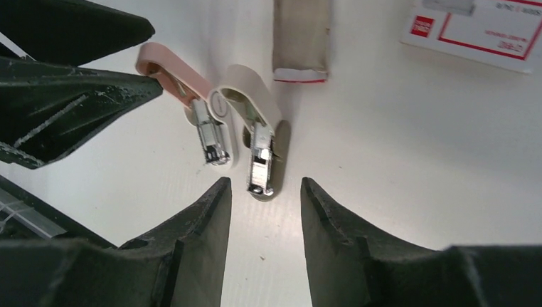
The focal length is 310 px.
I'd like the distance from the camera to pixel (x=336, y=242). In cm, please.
7.4 cm
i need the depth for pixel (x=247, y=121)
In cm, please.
21.3 cm
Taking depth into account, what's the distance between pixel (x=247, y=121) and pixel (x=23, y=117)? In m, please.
0.126 m
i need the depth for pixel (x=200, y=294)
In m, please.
0.076 m
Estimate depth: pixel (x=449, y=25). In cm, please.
16.4 cm
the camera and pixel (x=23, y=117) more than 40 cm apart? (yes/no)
No
